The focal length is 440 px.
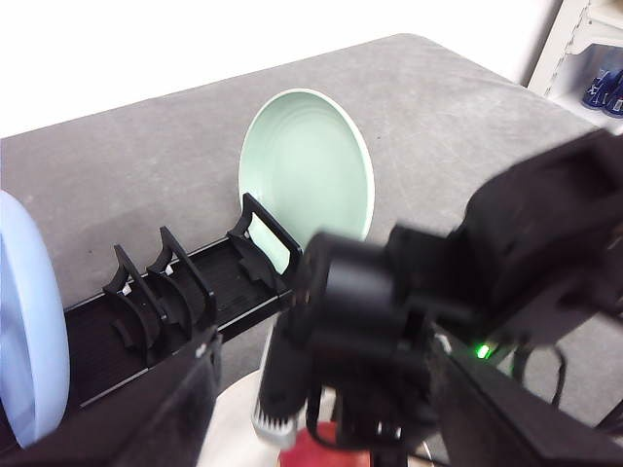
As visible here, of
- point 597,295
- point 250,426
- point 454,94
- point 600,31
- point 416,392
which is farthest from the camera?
point 600,31

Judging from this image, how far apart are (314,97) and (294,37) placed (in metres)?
0.501

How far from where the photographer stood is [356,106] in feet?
2.569

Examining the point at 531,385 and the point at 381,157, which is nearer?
the point at 531,385

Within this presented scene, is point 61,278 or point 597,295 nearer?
point 597,295

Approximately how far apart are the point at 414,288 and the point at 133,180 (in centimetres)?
51.6

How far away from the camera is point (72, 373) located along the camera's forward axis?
0.399 meters

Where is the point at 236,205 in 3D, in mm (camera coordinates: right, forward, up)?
(-116, 584, 36)

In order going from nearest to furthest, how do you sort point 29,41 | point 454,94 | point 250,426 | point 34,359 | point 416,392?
1. point 416,392
2. point 34,359
3. point 250,426
4. point 29,41
5. point 454,94

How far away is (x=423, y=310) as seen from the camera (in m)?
0.185

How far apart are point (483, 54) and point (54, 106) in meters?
1.143

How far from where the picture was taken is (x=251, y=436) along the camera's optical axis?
1.240ft

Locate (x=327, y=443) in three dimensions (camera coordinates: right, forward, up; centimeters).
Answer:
(0.2, 23.3, -11.0)

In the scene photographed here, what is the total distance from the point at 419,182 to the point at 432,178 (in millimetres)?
26

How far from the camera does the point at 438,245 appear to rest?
202mm

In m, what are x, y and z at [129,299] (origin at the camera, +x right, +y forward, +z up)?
(-0.193, 0.443, -0.066)

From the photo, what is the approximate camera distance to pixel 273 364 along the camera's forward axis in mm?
205

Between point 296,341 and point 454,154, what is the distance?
0.583 metres

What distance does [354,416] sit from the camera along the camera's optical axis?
21.8 centimetres

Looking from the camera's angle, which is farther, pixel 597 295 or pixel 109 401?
pixel 597 295

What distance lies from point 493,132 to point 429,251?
63.6 cm

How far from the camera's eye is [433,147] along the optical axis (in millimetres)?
715

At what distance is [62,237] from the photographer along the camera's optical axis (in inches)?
20.41
